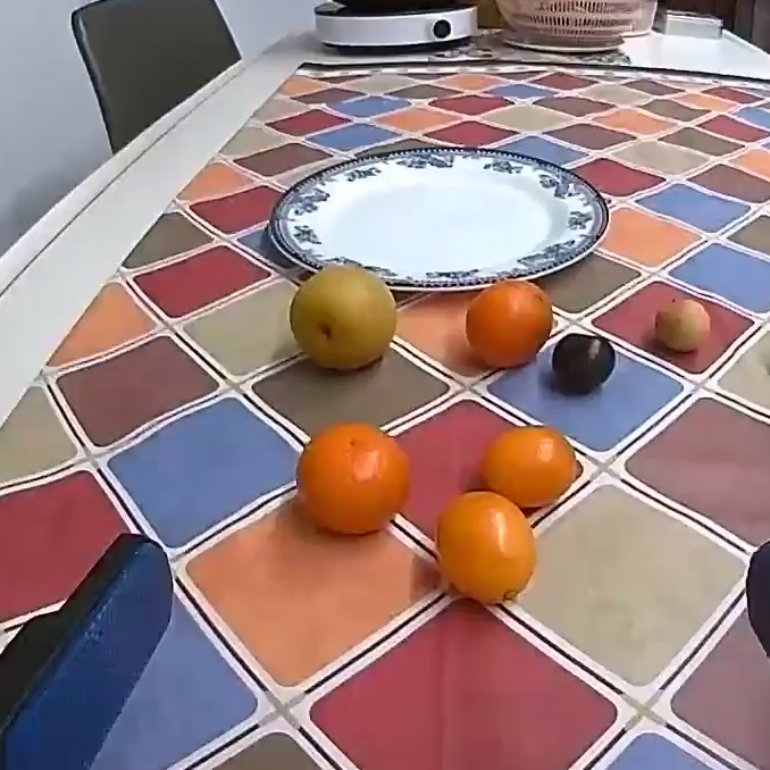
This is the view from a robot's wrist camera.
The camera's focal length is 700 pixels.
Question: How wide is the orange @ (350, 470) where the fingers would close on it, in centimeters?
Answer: 3.9 cm

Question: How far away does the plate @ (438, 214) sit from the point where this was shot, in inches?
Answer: 18.3 in

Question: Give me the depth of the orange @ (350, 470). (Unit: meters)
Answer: 0.231 m

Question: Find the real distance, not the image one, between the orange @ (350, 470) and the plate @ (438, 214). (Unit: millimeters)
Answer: 268 mm

